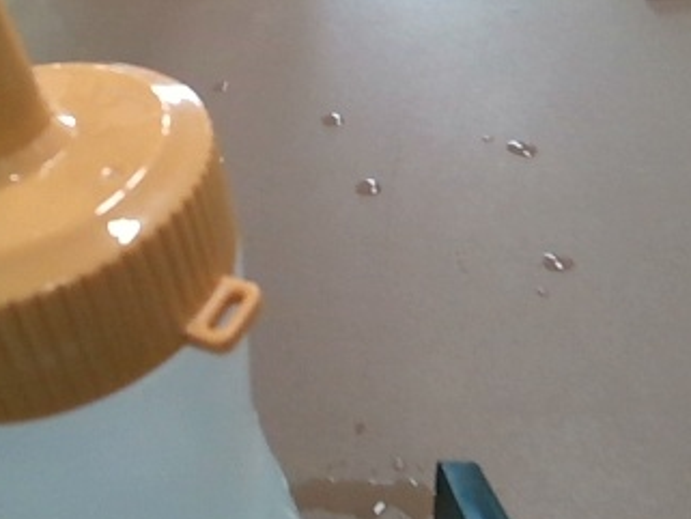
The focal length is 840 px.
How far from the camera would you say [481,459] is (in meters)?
0.251

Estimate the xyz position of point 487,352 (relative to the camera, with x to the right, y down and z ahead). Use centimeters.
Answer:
(4.5, 2.9, 27.9)

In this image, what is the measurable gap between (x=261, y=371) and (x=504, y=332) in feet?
0.266

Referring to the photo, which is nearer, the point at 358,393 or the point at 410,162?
the point at 358,393

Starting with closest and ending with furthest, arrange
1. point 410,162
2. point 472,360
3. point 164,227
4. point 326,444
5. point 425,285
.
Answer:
point 164,227
point 326,444
point 472,360
point 425,285
point 410,162

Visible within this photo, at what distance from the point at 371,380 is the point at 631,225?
119 millimetres

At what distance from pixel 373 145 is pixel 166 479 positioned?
273mm

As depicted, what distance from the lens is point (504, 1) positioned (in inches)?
18.09

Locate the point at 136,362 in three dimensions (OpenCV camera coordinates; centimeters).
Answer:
(-2.3, 1.2, 9.3)

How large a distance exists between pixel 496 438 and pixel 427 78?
204 millimetres

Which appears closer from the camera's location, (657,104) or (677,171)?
(677,171)

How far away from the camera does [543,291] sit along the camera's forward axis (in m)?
0.297

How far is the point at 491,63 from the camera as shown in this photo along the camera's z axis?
0.412 meters

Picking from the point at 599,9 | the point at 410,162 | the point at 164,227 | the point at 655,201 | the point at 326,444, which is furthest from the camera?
the point at 599,9

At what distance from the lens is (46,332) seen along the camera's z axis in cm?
8.4

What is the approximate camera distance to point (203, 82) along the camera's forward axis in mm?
420

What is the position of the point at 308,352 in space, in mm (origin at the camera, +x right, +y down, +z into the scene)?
(-13, 31, 283)

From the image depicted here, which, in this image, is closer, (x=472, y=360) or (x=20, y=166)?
(x=20, y=166)

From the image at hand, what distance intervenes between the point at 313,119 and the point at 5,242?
310 mm

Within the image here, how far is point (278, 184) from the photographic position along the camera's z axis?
1.153 ft

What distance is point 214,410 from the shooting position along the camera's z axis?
11.0 cm

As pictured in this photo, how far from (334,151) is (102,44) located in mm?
182

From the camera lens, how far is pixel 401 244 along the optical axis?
1.047 feet
